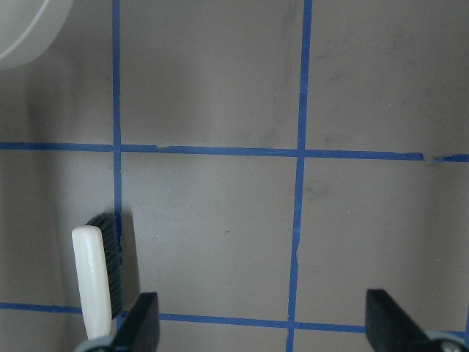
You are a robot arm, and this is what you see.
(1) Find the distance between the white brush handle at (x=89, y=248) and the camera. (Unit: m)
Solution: roughly 0.417 m
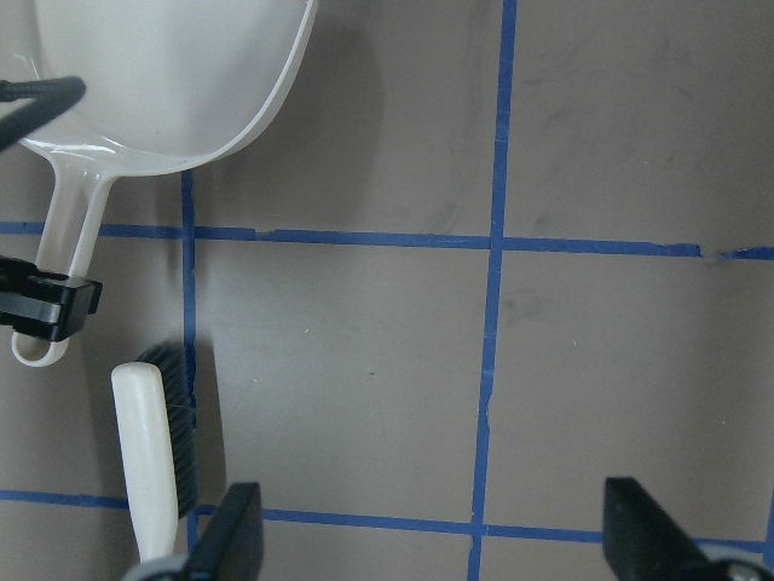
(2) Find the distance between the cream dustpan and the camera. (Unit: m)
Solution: roughly 0.429 m
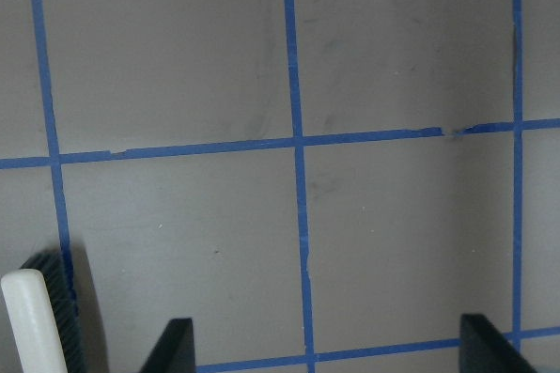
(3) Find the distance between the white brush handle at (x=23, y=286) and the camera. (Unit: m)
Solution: roughly 0.389 m
